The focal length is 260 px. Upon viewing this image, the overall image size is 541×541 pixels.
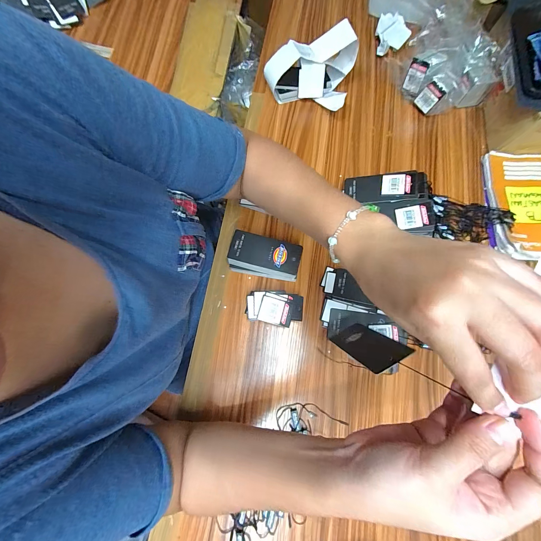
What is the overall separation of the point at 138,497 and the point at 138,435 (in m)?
0.05

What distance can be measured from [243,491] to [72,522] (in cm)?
12.5

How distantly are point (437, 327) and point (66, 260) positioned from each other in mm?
239

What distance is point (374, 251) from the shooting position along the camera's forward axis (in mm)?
186

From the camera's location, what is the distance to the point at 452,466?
143 mm

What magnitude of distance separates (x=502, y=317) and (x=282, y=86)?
1.723 feet

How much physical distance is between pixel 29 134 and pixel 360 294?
1.302ft

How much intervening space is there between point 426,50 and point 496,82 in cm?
14.2

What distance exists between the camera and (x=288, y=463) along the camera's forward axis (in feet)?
0.70

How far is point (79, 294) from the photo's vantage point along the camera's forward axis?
193 millimetres

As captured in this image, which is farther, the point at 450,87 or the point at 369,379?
the point at 450,87

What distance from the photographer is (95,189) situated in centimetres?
17.6

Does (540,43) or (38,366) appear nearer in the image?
(38,366)

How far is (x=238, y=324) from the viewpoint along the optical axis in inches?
15.92

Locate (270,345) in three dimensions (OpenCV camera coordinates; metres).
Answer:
(0.000, 0.117, 0.398)

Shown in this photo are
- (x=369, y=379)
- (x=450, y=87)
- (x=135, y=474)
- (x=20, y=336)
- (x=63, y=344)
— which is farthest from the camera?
(x=450, y=87)

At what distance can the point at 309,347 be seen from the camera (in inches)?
15.88

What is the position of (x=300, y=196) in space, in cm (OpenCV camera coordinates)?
(2.8, -7.0, 24.3)

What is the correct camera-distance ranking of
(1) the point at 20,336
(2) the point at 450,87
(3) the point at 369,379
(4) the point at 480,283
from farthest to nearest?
(2) the point at 450,87 → (3) the point at 369,379 → (1) the point at 20,336 → (4) the point at 480,283

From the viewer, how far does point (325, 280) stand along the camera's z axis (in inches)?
16.61

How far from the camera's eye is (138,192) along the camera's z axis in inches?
8.16

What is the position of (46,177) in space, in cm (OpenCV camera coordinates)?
(-13.5, -5.6, 15.4)

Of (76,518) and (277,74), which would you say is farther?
(277,74)
